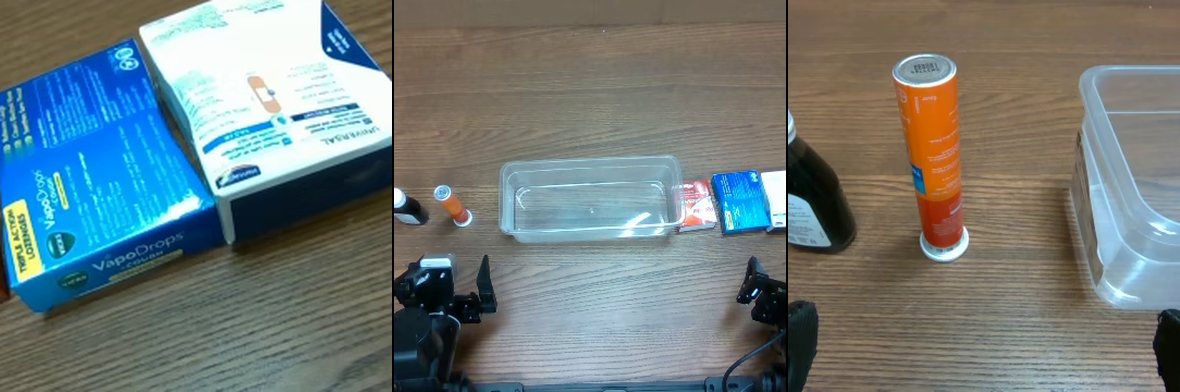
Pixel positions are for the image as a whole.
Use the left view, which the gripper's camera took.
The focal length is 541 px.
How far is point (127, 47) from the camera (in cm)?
25.5
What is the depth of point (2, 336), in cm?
22.1
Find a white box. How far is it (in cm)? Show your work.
Pixel: (284, 102)
Edge pixels: (186, 138), (374, 62)
Span in pixels = √((374 − 186)² + (138 − 62)²) = 203 px
True span ≈ 7.8 cm
Distance = focal length × true span ÷ span in pixels = 541 × 7.8 ÷ 203 = 20.8 cm
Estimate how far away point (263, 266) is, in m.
0.21
